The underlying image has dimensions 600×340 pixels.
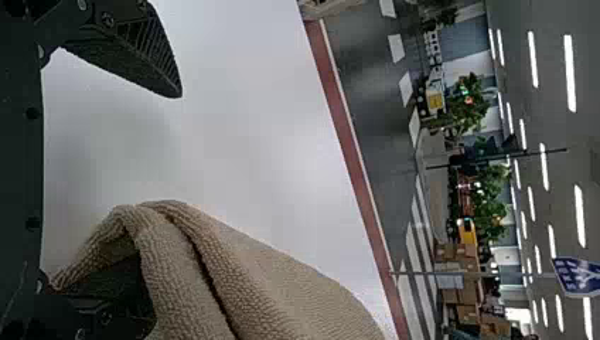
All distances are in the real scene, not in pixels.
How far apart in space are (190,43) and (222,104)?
0.188 feet

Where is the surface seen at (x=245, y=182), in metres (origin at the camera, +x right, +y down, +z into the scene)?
(-0.053, 0.013, 0.296)

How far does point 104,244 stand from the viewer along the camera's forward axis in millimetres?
163

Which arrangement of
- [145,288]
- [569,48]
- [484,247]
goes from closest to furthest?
1. [145,288]
2. [569,48]
3. [484,247]

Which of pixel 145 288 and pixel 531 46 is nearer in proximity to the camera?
pixel 145 288

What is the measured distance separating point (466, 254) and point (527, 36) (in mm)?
5181

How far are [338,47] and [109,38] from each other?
132.31 inches

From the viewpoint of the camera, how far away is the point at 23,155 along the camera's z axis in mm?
82

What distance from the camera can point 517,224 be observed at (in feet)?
26.48

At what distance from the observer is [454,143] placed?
28.678ft

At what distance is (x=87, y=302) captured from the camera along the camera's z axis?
0.391ft

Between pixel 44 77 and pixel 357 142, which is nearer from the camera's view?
pixel 44 77

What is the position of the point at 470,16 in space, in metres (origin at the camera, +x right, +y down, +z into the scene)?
(5.002, -4.474, 8.912)

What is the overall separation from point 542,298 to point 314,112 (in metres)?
9.07

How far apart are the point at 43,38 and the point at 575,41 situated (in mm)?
6561

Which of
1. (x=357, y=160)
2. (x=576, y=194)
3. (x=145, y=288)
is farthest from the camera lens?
(x=576, y=194)

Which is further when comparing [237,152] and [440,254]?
[440,254]

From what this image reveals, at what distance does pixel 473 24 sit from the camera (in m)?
8.97

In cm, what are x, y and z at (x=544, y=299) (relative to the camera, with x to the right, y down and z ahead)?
(558.6, 300.1, 694.6)

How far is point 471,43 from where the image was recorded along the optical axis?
902.2 centimetres

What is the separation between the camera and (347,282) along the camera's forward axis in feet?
1.54

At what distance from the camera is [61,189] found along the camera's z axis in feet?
0.53

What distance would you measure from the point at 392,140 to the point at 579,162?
3378 millimetres
